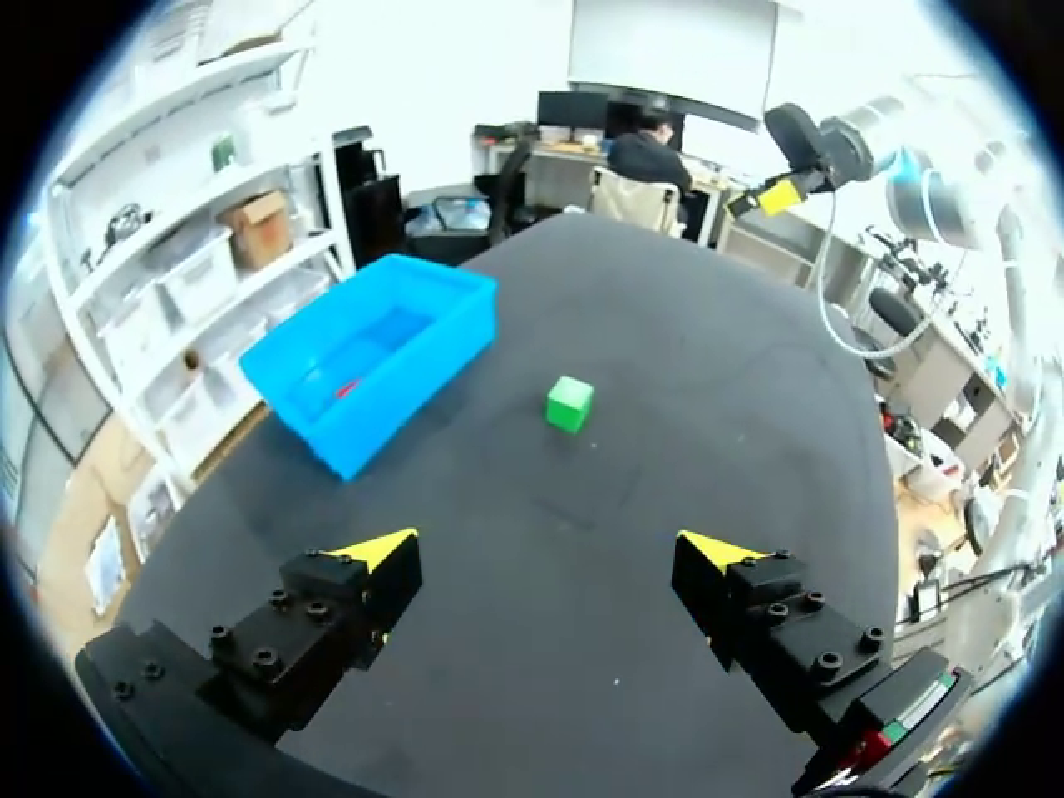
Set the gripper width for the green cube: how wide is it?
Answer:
About 3.5 cm.
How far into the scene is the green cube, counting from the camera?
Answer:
About 28.9 cm.
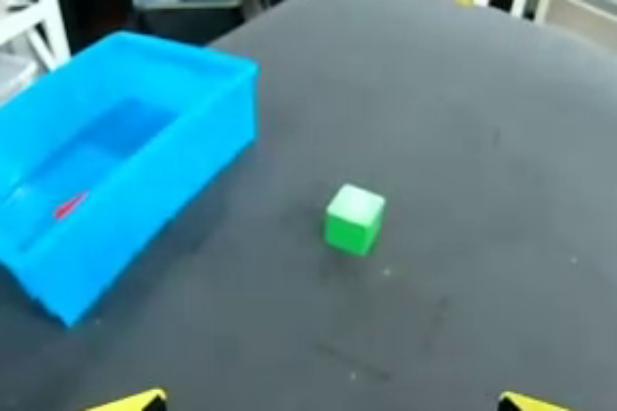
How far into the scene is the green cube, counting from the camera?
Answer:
About 28.8 cm.
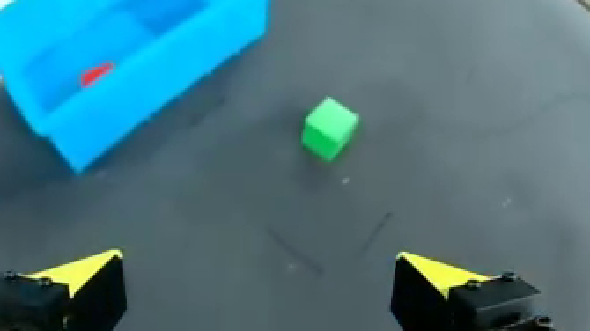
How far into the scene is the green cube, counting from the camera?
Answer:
About 26.9 cm.
